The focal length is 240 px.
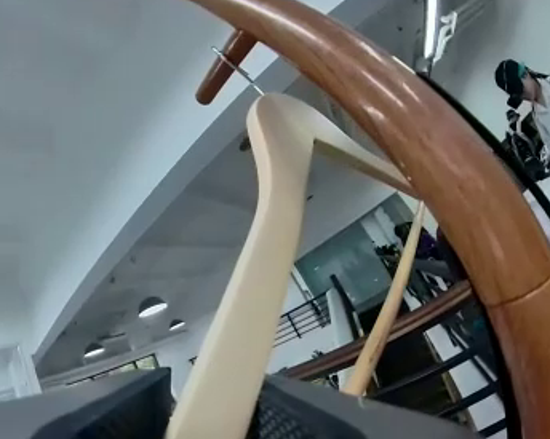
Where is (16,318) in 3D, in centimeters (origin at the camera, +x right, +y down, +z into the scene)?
(-379.2, 141.6, 207.8)

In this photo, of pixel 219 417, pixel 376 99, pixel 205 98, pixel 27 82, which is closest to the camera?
pixel 219 417

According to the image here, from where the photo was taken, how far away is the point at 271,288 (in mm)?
103

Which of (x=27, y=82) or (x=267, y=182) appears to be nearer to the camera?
(x=267, y=182)

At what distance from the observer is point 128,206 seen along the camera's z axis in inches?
52.98

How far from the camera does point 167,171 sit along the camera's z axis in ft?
4.02

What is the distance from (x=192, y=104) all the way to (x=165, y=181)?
45.6 centimetres

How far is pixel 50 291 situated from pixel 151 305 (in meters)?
1.65

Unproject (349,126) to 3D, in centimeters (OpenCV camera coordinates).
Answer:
(142.7, -172.8, 462.6)

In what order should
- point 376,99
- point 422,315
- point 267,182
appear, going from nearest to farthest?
point 376,99
point 267,182
point 422,315

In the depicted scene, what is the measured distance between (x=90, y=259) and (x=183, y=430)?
6.508 feet

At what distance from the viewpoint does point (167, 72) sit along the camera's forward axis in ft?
4.49

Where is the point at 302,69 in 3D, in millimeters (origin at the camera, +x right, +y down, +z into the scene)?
(17, -75, 118)

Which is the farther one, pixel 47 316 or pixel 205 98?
pixel 47 316

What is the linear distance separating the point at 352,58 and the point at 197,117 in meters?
1.28

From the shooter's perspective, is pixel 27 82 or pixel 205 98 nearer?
pixel 205 98

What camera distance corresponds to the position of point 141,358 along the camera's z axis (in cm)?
506.1

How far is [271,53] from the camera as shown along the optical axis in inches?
41.61

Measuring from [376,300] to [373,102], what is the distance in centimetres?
647.8

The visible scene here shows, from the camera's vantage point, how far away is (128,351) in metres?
4.91

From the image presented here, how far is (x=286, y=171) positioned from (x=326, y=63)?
0.194 feet

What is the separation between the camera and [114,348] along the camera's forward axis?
4.59 m

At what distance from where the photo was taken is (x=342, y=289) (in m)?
6.05
